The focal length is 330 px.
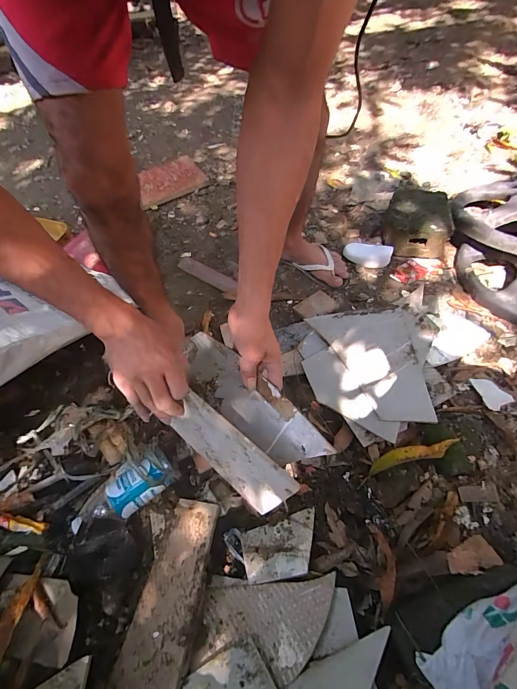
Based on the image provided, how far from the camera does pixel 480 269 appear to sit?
97.4 centimetres

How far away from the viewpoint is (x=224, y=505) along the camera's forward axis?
0.644 meters

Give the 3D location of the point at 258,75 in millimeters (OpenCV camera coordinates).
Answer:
(0, -274, 335)

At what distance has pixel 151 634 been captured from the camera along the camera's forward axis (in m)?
0.523

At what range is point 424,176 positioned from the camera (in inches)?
48.86

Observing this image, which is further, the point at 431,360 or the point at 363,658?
the point at 431,360

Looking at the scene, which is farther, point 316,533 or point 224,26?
point 316,533

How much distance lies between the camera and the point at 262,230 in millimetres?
411

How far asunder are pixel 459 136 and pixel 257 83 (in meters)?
1.435

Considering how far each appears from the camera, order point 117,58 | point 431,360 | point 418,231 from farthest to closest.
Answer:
1. point 418,231
2. point 431,360
3. point 117,58

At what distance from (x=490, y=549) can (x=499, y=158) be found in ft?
4.360

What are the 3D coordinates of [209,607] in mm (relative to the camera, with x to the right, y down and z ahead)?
(-81, 437, 547)

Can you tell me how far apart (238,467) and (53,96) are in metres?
0.514

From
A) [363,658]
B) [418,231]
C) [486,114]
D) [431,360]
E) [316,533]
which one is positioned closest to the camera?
[363,658]

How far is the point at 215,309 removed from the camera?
950 millimetres

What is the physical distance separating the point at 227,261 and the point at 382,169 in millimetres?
745

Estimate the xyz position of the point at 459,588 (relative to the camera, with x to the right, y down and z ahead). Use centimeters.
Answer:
(31.4, 38.0, 51.3)

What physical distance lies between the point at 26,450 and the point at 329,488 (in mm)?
657

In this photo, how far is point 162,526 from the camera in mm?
642

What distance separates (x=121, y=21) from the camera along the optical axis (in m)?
0.414

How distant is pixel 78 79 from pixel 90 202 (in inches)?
5.19

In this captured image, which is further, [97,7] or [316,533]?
[316,533]

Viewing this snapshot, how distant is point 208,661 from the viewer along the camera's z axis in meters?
0.488
